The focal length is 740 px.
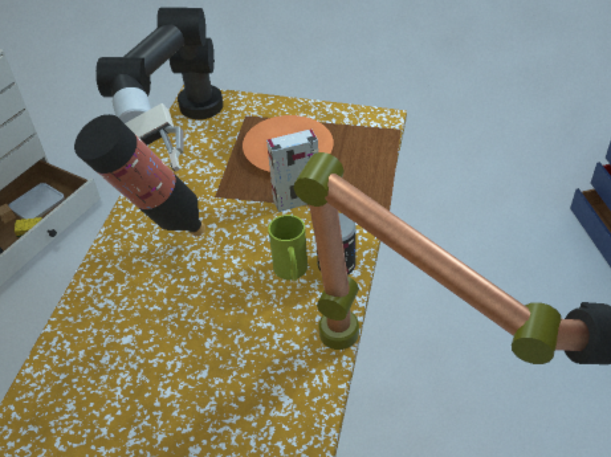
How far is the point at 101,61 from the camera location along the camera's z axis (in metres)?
1.50

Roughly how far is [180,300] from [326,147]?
0.49 metres

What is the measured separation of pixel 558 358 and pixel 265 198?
122.1 centimetres

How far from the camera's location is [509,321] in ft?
2.98

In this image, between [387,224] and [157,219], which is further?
[157,219]

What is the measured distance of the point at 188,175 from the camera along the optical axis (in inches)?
64.10

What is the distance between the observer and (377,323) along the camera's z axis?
7.869 ft

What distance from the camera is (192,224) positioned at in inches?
55.28

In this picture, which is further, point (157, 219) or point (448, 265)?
point (157, 219)

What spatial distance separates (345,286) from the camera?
47.30 inches

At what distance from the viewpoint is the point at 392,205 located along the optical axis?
2770mm

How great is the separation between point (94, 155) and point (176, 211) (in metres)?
0.20

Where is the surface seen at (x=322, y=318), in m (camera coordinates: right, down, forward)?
(0.031, 0.159, 1.302)

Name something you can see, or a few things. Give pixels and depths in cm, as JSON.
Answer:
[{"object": "bottle", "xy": [138, 174], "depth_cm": 125.0}, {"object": "box", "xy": [289, 166], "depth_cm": 145.9}, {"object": "mug", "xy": [288, 252], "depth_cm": 135.4}]

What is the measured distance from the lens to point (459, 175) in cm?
286.9

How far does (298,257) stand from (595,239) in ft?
5.19

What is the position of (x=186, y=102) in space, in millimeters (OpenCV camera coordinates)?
(-273, -291, 1749)
